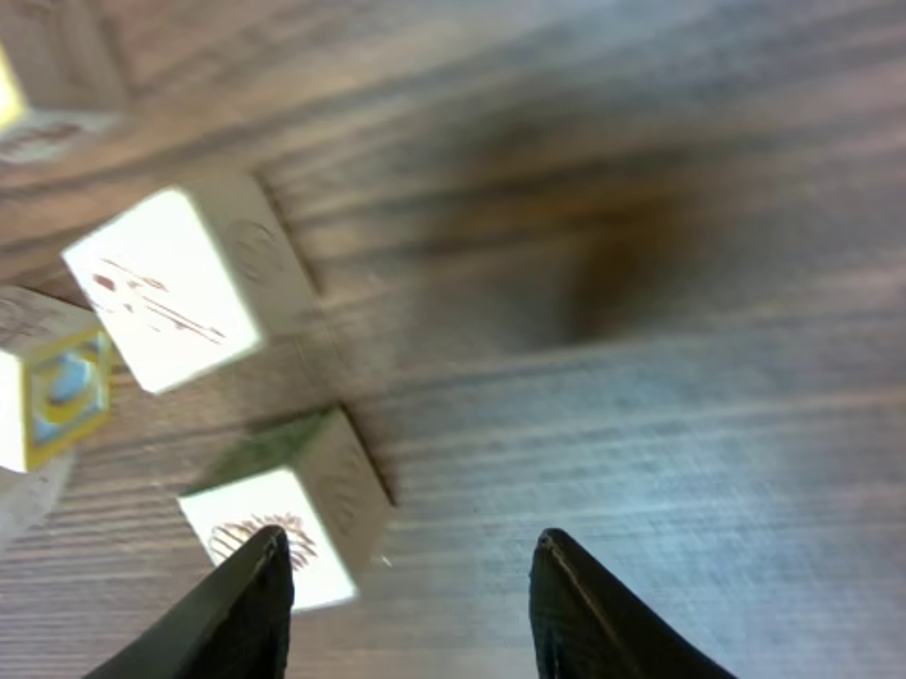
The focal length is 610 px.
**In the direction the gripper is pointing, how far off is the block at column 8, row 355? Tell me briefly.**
Still 3.9 cm.

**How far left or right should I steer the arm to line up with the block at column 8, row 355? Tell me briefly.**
Estimate: 8.2 cm left.

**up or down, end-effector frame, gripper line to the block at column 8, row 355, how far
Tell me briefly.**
1.6 cm up in the wrist view.

